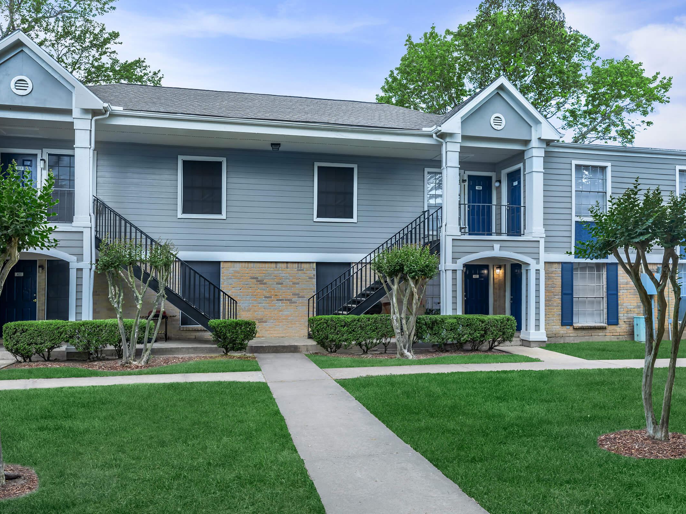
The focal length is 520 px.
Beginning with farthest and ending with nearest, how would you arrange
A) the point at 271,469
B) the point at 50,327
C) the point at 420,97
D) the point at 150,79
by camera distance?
1. the point at 420,97
2. the point at 150,79
3. the point at 50,327
4. the point at 271,469

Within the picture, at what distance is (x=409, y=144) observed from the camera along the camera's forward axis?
12.9 metres

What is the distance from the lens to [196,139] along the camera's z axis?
12.5m

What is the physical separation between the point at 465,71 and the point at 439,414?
22.8 meters

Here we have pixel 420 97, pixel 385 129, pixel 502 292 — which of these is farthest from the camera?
pixel 420 97

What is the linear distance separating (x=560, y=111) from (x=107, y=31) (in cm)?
2152

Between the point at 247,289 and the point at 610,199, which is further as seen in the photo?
the point at 247,289

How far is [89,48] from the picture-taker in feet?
70.6

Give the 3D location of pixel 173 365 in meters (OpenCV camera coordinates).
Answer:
(-3.21, 2.04, 9.80)

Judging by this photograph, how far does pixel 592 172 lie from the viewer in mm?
14307

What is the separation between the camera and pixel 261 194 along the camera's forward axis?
44.4ft

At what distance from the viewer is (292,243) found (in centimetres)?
1366

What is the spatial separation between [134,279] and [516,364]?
29.0 ft

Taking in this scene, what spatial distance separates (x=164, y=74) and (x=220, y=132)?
43.7ft

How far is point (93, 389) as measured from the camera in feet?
24.5

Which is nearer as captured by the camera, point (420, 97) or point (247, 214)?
point (247, 214)

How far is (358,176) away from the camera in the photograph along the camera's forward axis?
14.1 meters

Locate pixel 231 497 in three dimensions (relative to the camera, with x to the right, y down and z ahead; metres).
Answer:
(-0.85, 1.84, 3.98)

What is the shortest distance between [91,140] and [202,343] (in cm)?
506

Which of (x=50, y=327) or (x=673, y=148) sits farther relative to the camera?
(x=673, y=148)

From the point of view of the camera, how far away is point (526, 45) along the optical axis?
79.2 feet

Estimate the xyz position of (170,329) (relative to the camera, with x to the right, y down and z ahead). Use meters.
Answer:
(-4.28, 1.80, 12.91)

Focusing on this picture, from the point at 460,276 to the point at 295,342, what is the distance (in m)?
4.27
